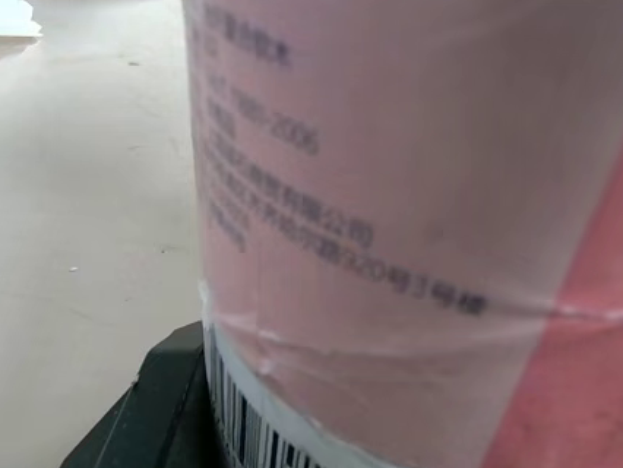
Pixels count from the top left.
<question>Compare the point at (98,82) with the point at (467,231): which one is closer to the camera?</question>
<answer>the point at (467,231)</answer>
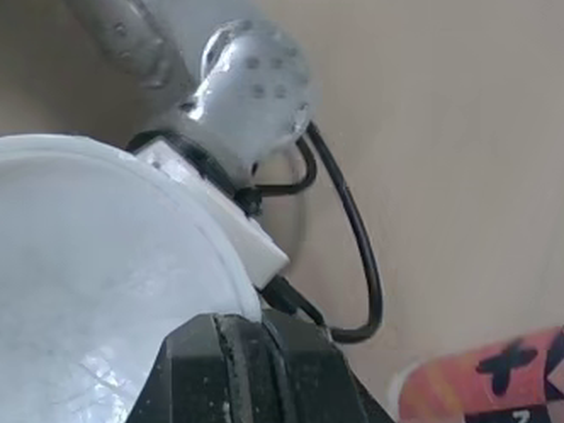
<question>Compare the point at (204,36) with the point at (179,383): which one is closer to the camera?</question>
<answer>the point at (179,383)</answer>
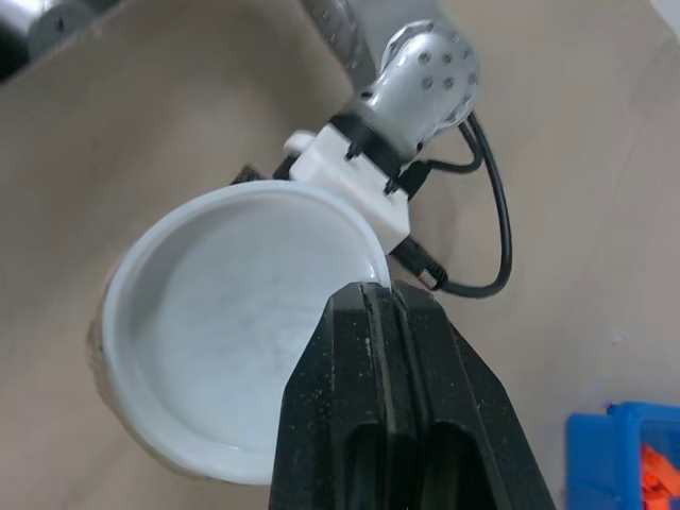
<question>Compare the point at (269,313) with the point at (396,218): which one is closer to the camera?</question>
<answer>the point at (269,313)</answer>
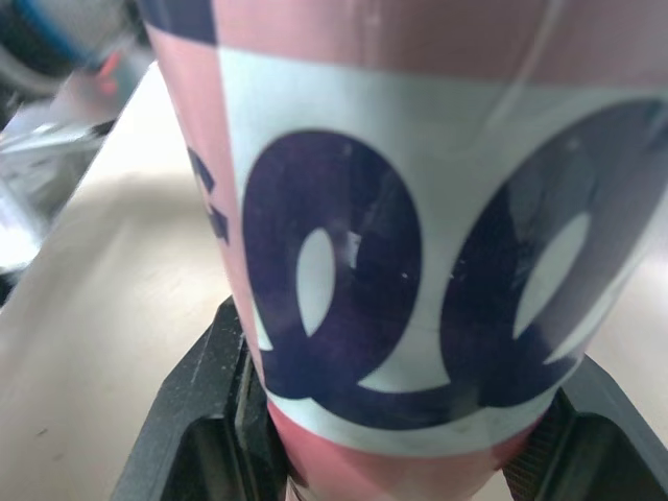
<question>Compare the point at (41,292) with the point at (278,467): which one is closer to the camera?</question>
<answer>the point at (278,467)</answer>
